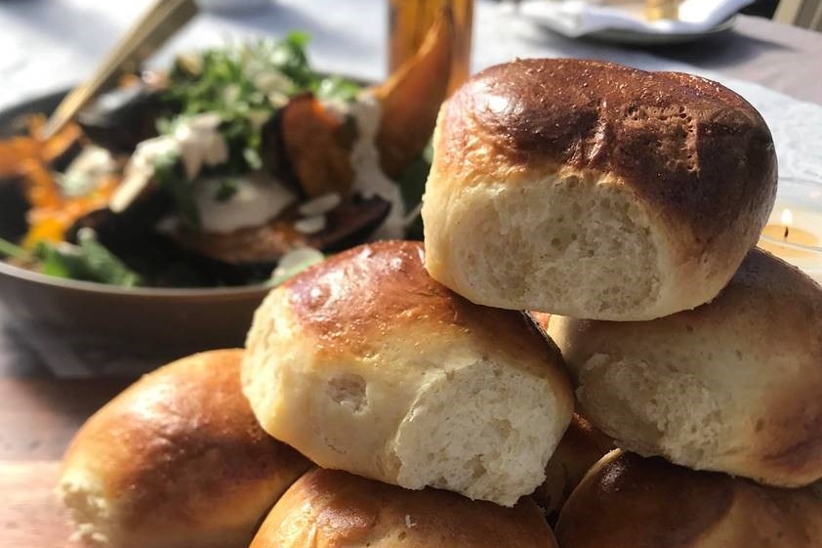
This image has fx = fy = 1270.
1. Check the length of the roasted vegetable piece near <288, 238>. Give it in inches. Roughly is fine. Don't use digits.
Three inches.
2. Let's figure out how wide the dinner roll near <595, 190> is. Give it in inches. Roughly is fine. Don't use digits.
Three inches.
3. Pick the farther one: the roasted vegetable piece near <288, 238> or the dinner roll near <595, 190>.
The roasted vegetable piece.
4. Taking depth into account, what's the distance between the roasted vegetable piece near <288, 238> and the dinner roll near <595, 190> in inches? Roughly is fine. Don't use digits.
Ten inches.
